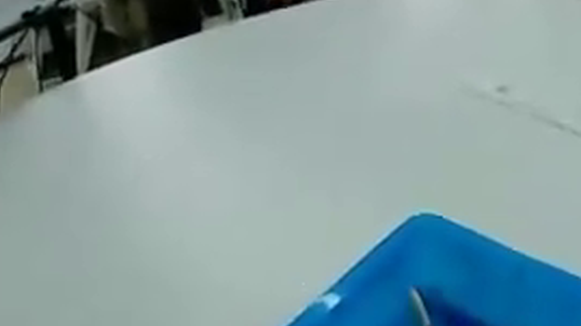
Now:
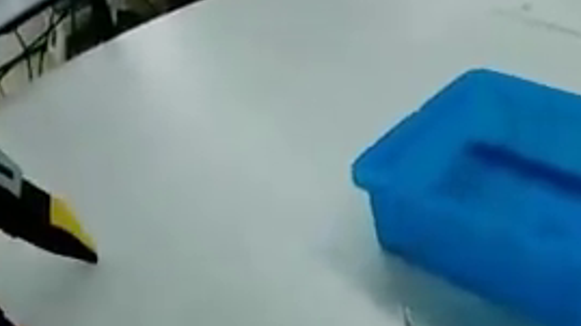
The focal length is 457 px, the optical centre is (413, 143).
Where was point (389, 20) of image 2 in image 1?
[351, 97]
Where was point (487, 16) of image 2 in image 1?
[461, 98]
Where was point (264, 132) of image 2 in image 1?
[189, 247]
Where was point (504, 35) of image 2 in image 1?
[478, 127]
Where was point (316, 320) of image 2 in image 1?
out of view
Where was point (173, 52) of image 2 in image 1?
[117, 115]
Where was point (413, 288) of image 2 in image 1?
out of view
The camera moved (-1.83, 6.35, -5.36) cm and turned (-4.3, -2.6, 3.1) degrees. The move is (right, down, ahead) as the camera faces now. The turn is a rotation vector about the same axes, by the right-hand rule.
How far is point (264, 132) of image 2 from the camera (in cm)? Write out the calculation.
Match in image 1: (189, 247)
Lens distortion: too large to triangulate
Depth by eye ≈ 33.3 cm
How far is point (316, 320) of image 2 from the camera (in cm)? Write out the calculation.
Match in image 1: out of view, so can't triangulate
Depth by eye ≈ 20.0 cm
